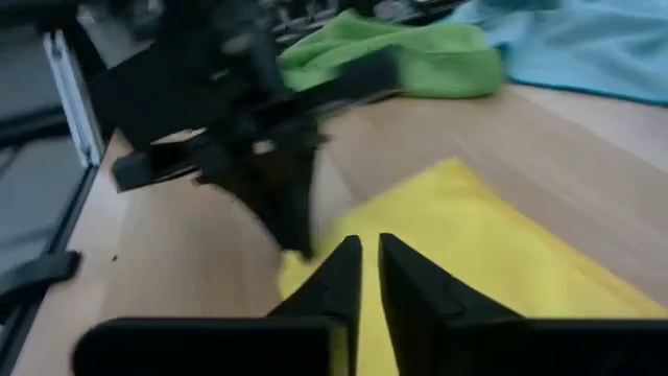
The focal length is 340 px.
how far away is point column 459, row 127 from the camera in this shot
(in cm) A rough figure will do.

30

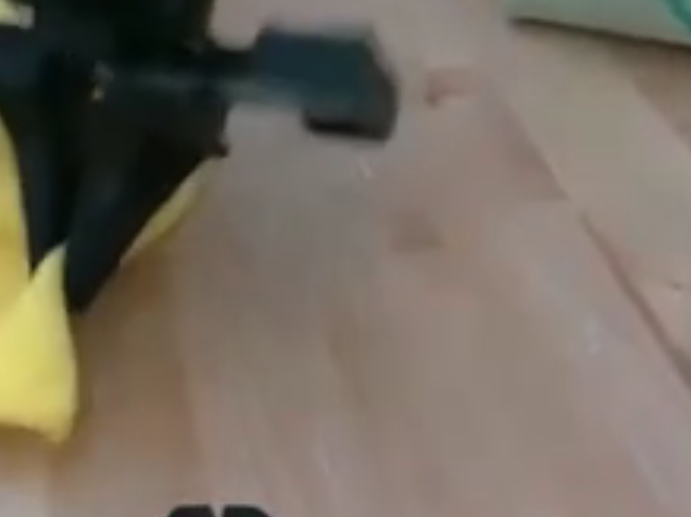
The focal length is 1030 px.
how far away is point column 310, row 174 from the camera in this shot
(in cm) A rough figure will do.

40

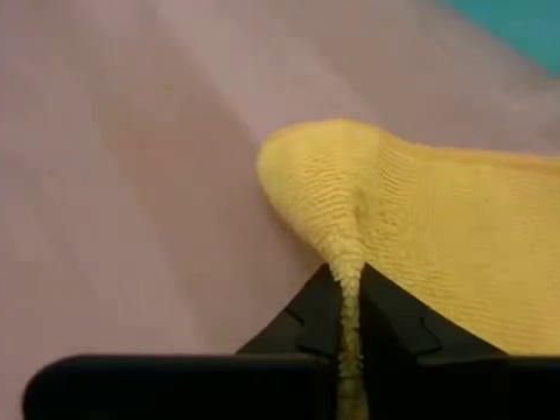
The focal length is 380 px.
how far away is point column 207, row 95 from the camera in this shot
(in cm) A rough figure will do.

16

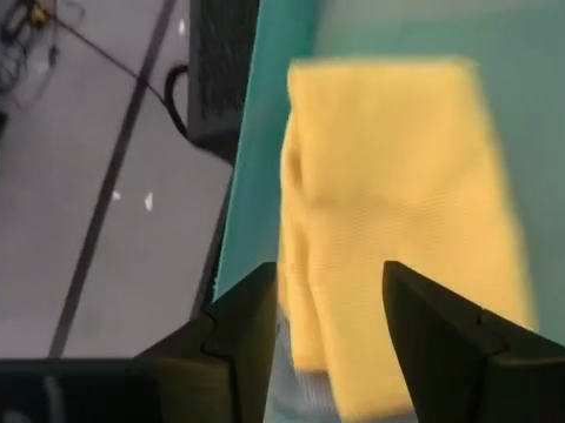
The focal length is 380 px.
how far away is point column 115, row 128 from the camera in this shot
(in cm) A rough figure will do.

156

